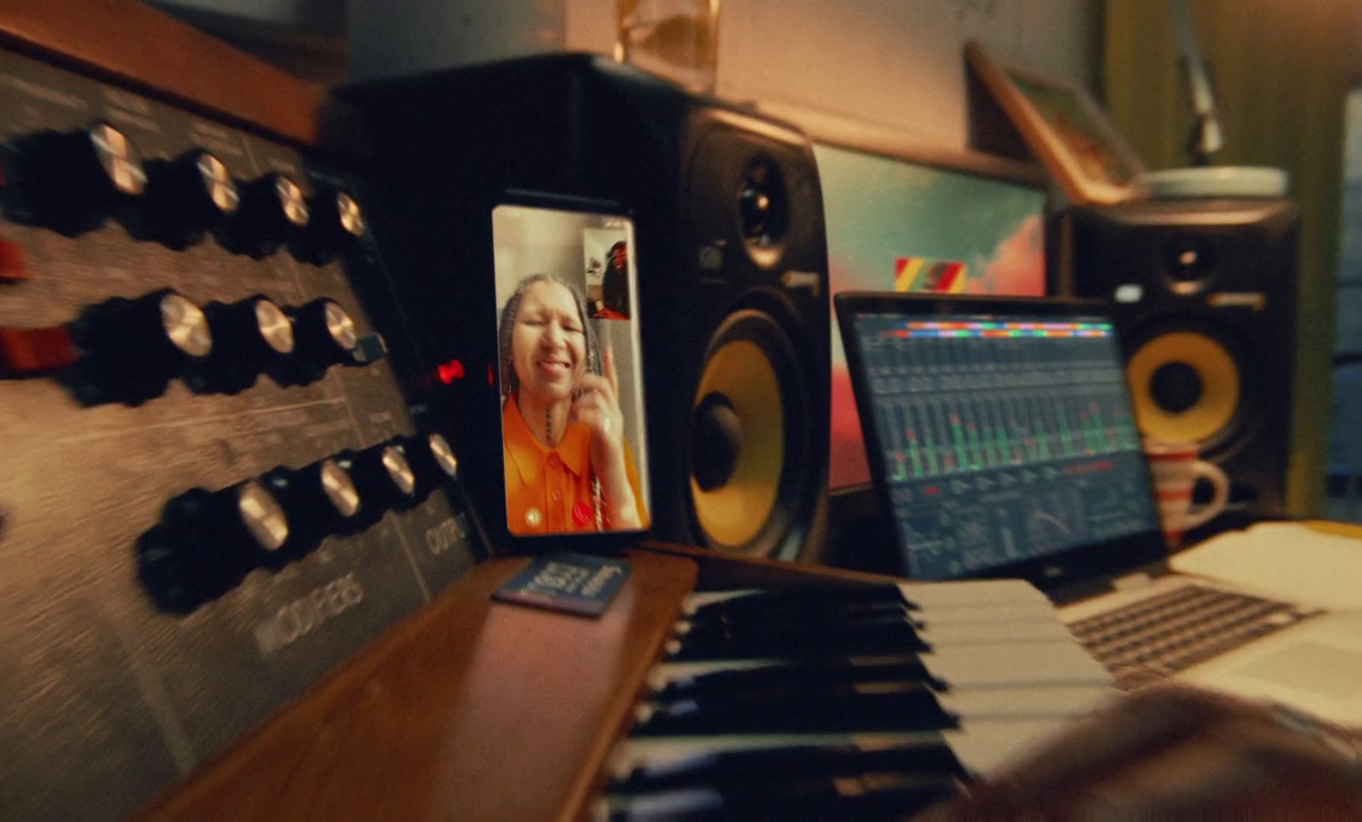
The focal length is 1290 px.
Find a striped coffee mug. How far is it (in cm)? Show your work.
Pixel: (1180, 483)
Edges: (1170, 442), (1195, 527)
Span in pixels = √((1195 − 1170)² + (527 − 442)²) = 89 px
Real span ≈ 8.5 cm
Depth = focal length × real span / span in pixels = 1290 × 8.5 / 89 = 123.2 cm
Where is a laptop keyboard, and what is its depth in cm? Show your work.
Pixel: (1178, 629)
Edges: (1086, 645), (1314, 613)
Span in pixels = √((1314 − 1086)² + (645 − 613)²) = 230 px
Real span ≈ 17.9 cm
Depth = focal length × real span / span in pixels = 1290 × 17.9 / 230 = 100.4 cm
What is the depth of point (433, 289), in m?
0.856
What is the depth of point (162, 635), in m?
0.576
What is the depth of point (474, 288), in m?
0.834
